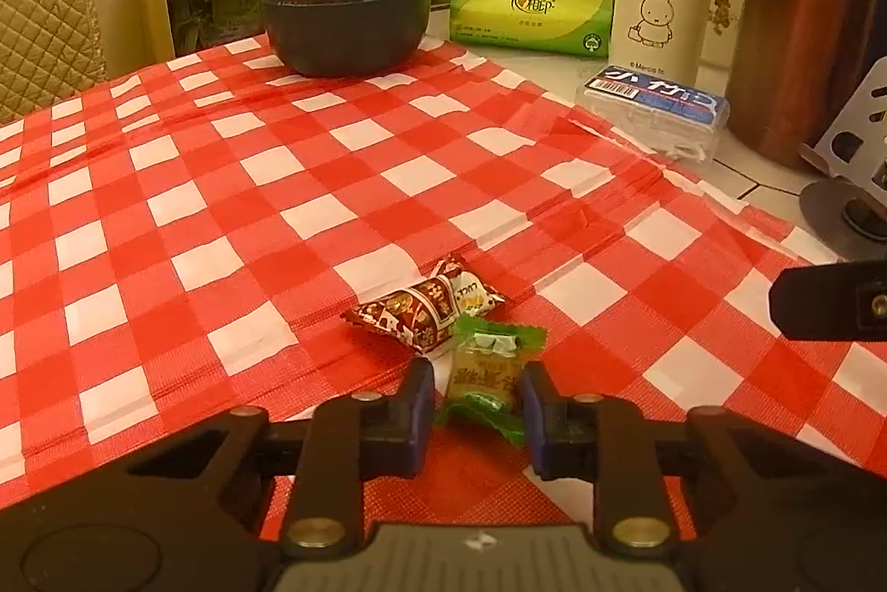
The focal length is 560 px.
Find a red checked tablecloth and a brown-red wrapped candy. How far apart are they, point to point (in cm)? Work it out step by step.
Red checked tablecloth: at (197, 214), depth ≈ 23.7 cm
Brown-red wrapped candy: at (424, 309), depth ≈ 18.0 cm
Gap across the image ≈ 11.9 cm
Depth gap = 23.7 - 18.0 = 5.7 cm
Distance = √(gap across the image² + depth gap²) = √(11.9² + 5.7²) = 13.2 cm
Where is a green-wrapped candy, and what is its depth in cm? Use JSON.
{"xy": [484, 374], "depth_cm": 15.3}
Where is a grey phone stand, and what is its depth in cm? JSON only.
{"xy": [874, 155], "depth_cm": 21.7}
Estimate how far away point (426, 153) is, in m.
0.287
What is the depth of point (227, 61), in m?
0.402
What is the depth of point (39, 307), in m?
0.182
